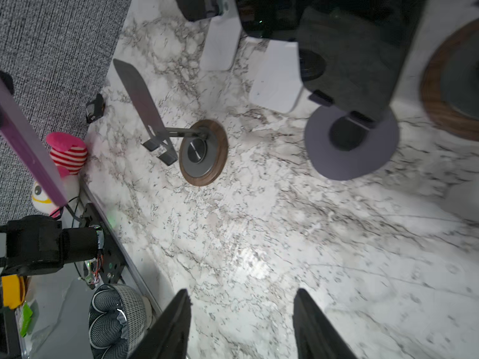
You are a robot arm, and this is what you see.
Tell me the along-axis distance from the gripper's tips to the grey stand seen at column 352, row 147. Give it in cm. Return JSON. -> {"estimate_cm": 14.0}
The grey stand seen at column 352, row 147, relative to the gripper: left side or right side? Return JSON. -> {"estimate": "right"}
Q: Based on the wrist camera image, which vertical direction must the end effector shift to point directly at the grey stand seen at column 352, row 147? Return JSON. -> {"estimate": "up"}
